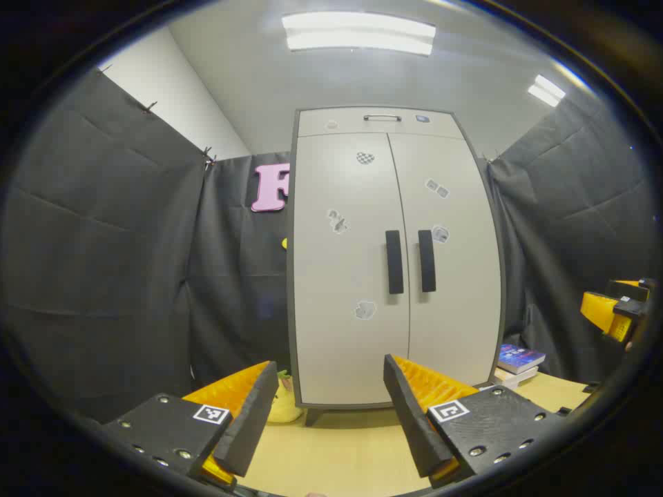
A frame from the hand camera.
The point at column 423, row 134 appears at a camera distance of 558 millimeters.
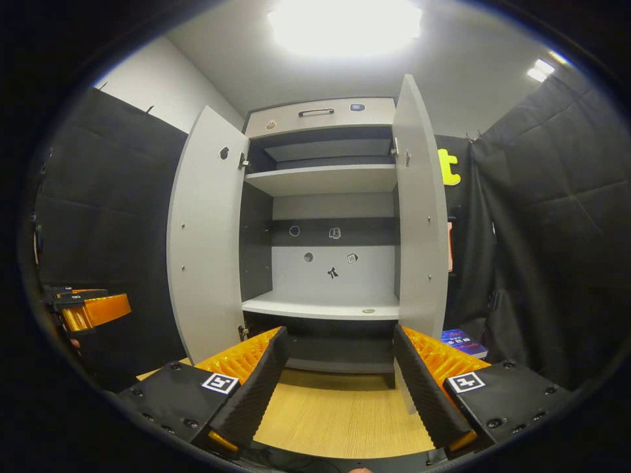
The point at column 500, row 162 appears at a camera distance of 579 millimeters.
